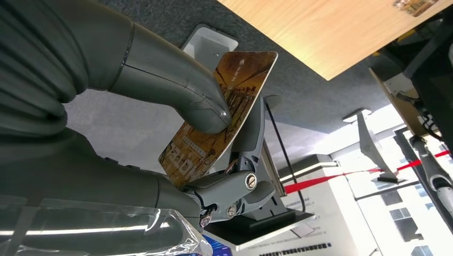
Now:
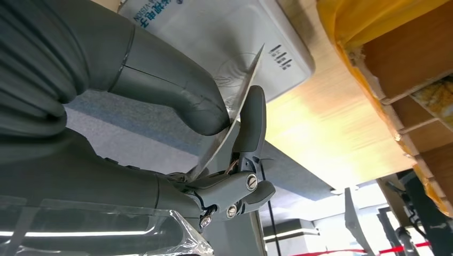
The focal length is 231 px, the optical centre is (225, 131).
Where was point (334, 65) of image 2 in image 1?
out of view
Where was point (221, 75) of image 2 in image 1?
out of view
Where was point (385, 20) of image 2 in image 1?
out of view
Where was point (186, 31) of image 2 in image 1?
out of view
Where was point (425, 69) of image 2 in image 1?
out of view
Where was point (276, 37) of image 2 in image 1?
out of view
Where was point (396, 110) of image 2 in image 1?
out of view
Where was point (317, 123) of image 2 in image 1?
out of view
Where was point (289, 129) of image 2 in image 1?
out of view
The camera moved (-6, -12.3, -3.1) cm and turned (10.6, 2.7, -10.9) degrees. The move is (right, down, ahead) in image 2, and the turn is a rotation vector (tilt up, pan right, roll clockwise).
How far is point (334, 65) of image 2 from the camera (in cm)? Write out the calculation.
Same point in image 1: out of view, so can't triangulate
Estimated depth ≈ 21.7 cm
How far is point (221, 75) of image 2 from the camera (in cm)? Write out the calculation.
Same point in image 1: out of view, so can't triangulate
Estimated depth ≈ 16.2 cm
